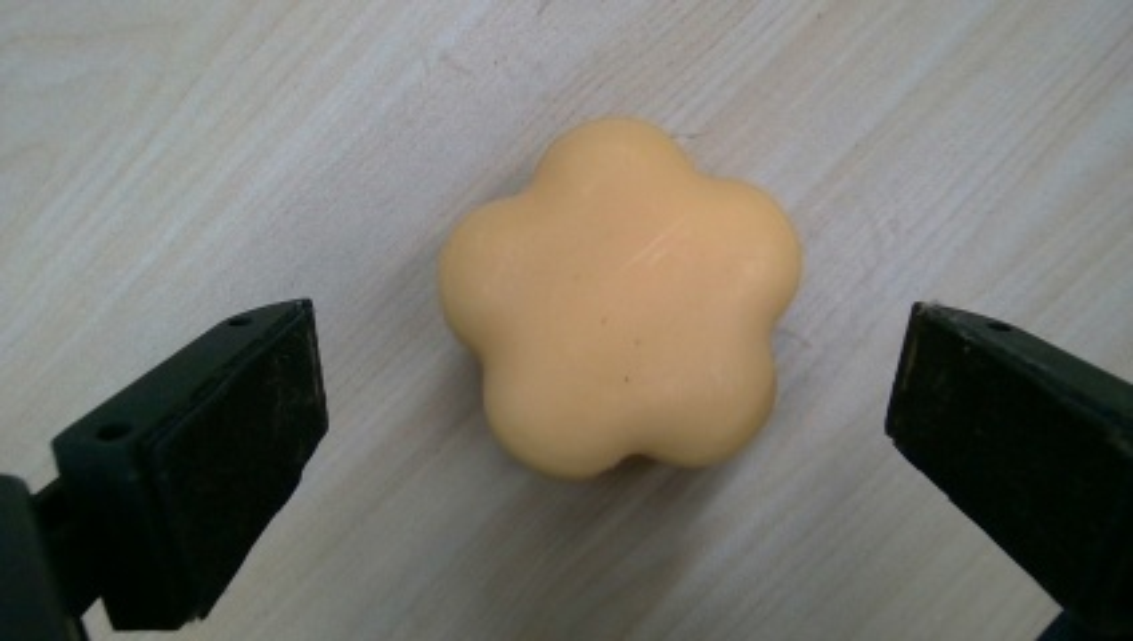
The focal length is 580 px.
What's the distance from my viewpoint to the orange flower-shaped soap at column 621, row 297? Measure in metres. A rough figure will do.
0.09 metres from the camera.
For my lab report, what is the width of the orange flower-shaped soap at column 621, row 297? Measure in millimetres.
Probably around 61 millimetres.
